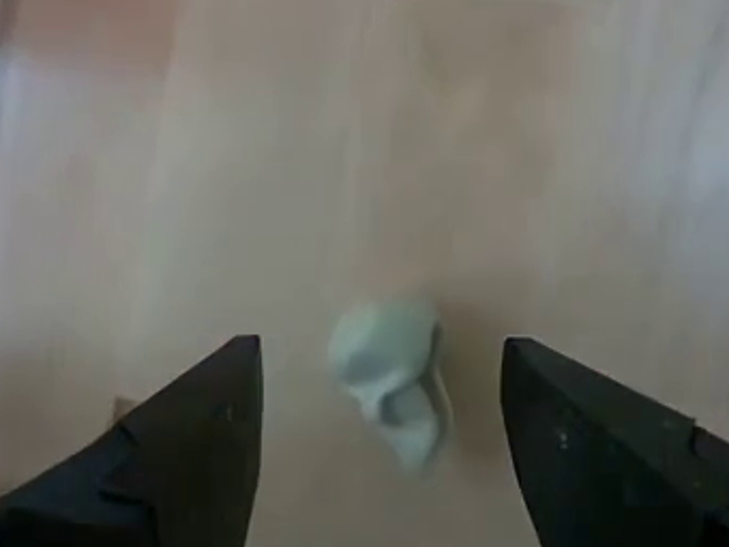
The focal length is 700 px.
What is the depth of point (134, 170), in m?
0.16
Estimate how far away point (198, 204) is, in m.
0.15
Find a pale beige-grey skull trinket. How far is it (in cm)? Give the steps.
Position in the image: (389, 385)
Endpoints: (378, 302), (399, 460)
Apparent size = √((399 − 378)² + (460 − 302)²) = 159 px
True size ≈ 3.2 cm
Depth = focal length × true size / apparent size = 700 × 3.2 / 159 = 14.1 cm
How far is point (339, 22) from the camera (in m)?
0.14
